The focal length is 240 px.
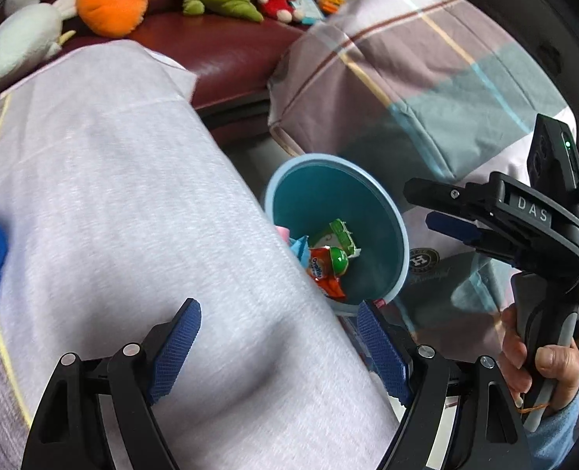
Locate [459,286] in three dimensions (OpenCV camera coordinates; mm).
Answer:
(292, 85, 326)

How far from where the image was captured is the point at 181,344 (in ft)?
0.284

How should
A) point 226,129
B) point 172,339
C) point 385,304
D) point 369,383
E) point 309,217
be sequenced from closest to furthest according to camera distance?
point 172,339 < point 369,383 < point 385,304 < point 309,217 < point 226,129

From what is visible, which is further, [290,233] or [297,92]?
[290,233]

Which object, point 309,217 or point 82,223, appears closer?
point 82,223

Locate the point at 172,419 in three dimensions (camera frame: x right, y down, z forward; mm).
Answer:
(-73, 117, 104)

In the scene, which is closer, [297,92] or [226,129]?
[297,92]

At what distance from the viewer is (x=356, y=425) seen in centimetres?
14.6

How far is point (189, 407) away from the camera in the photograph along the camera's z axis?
0.371 ft

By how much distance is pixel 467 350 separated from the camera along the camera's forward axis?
33.2 cm

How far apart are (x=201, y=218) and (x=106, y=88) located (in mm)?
224

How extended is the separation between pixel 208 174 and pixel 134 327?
0.133 metres

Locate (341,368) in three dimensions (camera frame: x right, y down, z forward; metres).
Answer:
(0.043, 0.105, 0.165)

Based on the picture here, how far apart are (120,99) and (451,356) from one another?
2.258ft

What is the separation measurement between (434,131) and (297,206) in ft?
0.902

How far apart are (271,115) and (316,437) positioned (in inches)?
20.55

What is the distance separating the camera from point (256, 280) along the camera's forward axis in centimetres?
16.9

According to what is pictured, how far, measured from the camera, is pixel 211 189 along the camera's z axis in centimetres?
18.3

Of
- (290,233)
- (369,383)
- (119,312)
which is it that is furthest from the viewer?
(290,233)

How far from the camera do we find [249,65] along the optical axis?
1.497ft

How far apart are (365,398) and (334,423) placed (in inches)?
1.40

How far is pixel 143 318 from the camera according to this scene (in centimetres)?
12.6

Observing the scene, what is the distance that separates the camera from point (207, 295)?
0.494 feet
